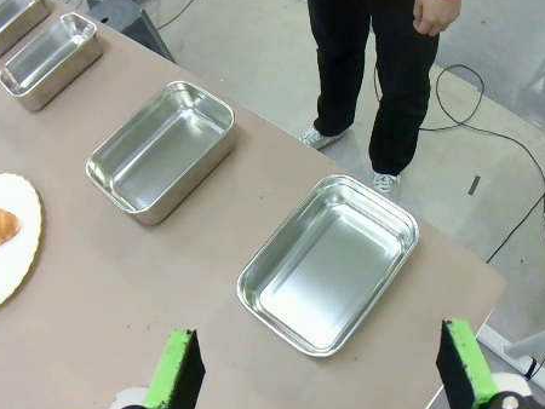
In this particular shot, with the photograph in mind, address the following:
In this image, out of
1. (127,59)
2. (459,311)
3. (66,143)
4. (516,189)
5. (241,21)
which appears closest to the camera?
(459,311)

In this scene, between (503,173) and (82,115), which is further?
(503,173)

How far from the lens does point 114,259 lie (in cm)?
52.9

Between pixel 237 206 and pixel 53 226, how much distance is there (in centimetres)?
26.7

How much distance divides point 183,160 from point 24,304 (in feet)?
0.971

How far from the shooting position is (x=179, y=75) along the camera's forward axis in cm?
65.6

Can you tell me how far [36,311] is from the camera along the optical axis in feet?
1.666

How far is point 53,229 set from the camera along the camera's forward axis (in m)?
0.560

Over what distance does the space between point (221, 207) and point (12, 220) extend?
0.308 meters

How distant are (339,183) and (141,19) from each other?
131.9cm

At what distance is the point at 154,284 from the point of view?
19.98 inches

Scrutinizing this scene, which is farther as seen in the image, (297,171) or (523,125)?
(523,125)

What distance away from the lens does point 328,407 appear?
0.424m

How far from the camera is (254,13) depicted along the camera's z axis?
2.061 metres

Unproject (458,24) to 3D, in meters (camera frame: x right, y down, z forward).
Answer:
(0.905, -0.896, 1.896)

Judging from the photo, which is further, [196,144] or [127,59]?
[127,59]

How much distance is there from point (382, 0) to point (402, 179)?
2.687ft

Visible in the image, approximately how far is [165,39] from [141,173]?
1720 millimetres

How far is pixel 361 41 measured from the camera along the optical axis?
46.43 inches

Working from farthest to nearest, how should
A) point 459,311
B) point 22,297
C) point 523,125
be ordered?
point 523,125 → point 22,297 → point 459,311

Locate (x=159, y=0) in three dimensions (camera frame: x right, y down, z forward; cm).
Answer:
(-64.7, -114.6, 222.4)

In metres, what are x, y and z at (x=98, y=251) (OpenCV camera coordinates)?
(-0.227, 0.059, 0.537)

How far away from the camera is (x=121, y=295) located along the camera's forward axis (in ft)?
1.660
